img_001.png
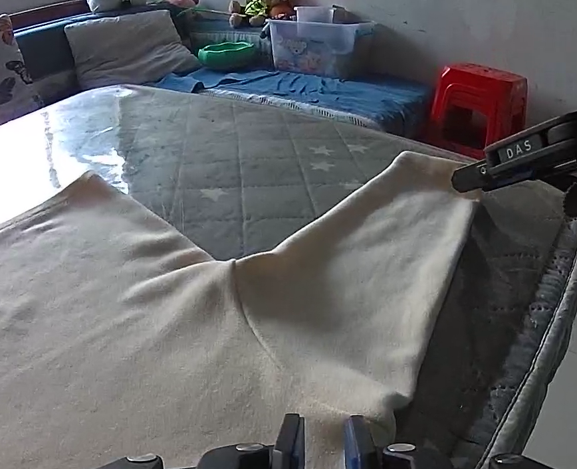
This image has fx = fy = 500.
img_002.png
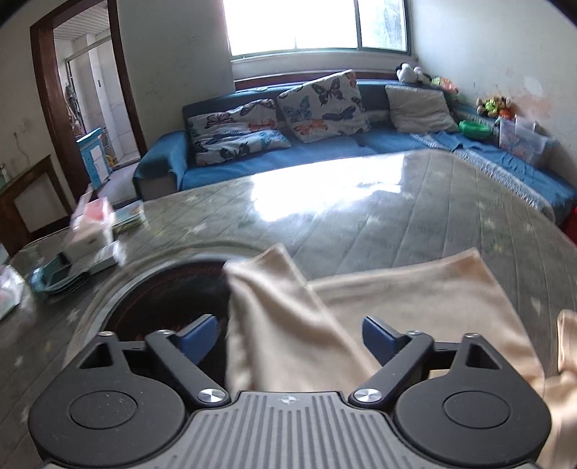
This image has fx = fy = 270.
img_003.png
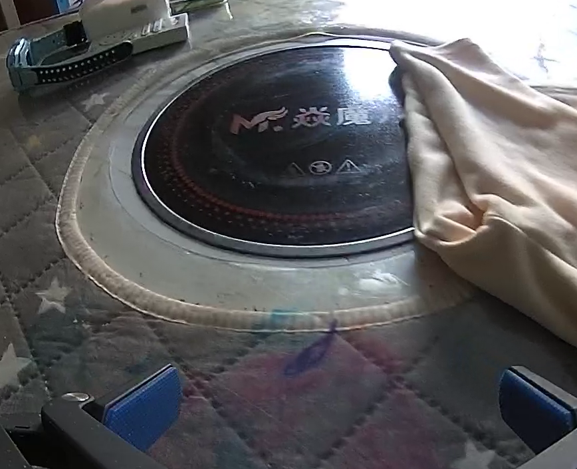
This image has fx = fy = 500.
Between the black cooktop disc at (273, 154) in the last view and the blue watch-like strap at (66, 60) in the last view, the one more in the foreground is the black cooktop disc.
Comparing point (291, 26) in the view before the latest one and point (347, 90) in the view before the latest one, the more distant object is point (291, 26) in the view before the latest one.
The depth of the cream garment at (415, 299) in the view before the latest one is 22.9 centimeters.
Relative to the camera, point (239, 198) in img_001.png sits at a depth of 36.0 centimeters.
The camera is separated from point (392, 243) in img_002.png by 30.3 centimeters.
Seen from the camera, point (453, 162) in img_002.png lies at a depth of 47.7 centimeters.
